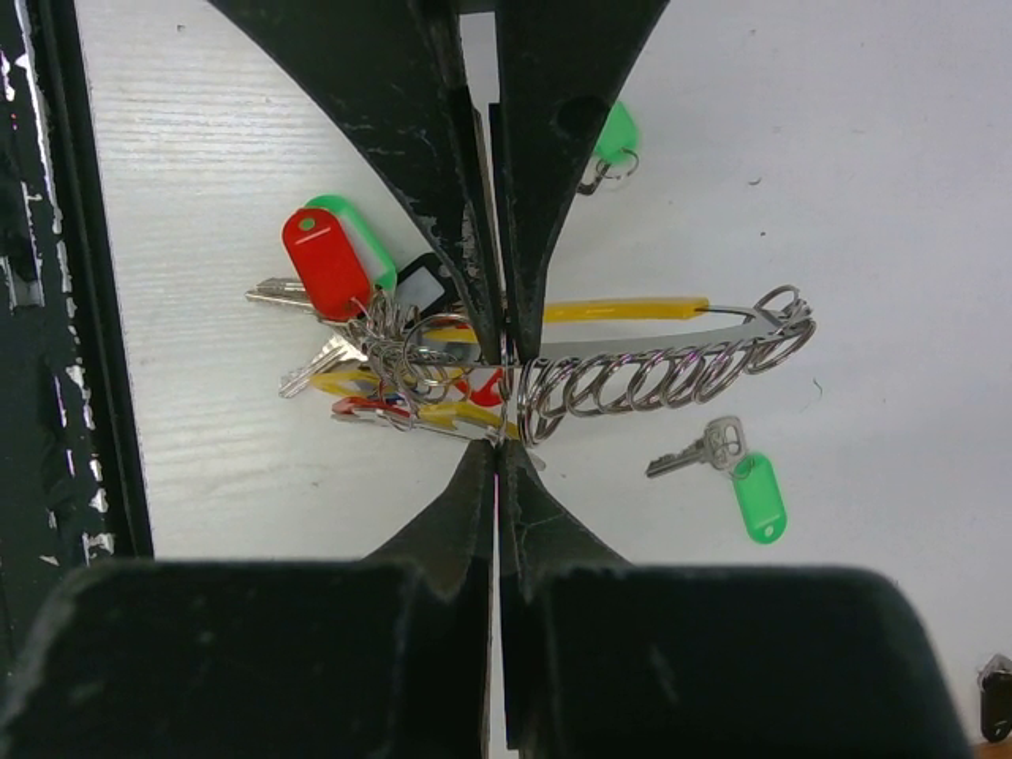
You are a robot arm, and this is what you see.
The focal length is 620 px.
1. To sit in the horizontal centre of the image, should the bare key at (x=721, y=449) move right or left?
left
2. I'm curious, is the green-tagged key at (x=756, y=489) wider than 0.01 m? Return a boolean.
true
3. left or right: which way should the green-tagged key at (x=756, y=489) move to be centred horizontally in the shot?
left
